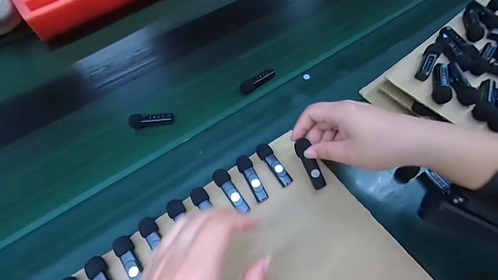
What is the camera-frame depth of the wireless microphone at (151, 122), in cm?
40.9
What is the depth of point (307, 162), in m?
0.314
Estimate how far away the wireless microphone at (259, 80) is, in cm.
43.6
